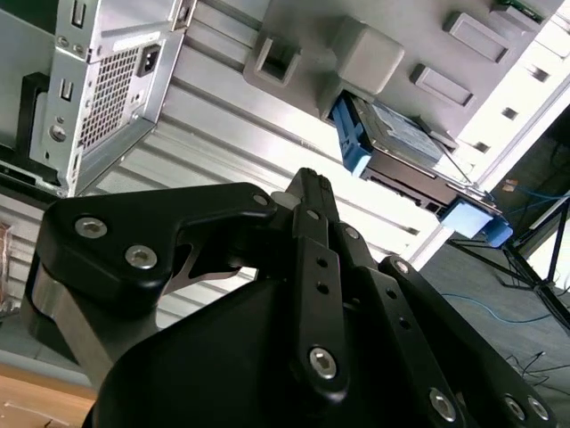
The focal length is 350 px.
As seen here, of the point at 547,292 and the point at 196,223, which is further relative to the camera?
the point at 547,292

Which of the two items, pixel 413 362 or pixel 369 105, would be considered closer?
pixel 413 362

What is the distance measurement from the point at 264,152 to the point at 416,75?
0.537ft

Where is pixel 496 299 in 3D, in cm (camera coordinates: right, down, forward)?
(93.8, 38.5, 154.4)

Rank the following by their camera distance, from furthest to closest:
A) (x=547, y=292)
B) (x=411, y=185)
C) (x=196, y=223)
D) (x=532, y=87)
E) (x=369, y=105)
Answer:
(x=547, y=292), (x=532, y=87), (x=369, y=105), (x=411, y=185), (x=196, y=223)

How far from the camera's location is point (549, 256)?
49.03 inches

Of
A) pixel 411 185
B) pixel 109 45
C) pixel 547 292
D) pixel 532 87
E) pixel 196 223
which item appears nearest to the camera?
pixel 196 223

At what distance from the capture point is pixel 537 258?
125.0 centimetres

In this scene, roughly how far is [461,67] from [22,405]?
1115mm

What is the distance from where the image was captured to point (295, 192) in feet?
0.495

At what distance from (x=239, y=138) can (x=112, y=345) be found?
0.320 meters

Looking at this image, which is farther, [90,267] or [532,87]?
[532,87]

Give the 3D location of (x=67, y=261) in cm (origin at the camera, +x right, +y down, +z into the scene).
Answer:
(-4.3, 1.0, 7.0)

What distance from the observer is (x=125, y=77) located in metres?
0.263

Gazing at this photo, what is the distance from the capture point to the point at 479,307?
5.170 feet

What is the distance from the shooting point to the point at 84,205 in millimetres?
79

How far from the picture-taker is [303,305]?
75mm

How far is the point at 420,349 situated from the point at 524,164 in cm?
141.3

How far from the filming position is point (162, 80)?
330mm

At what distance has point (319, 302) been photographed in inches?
3.09

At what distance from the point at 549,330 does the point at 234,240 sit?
2.046 m

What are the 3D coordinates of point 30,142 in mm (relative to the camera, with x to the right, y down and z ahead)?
(-143, -39, 197)

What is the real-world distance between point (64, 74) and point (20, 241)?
1.233ft
